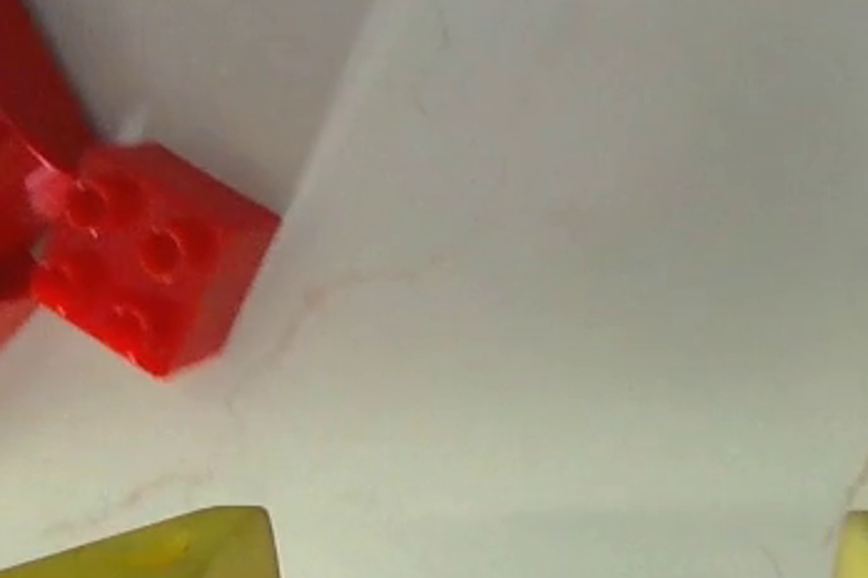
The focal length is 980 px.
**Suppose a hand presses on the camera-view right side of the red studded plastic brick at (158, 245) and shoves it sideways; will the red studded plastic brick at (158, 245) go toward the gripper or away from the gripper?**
away from the gripper

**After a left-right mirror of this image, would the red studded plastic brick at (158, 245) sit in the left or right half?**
right

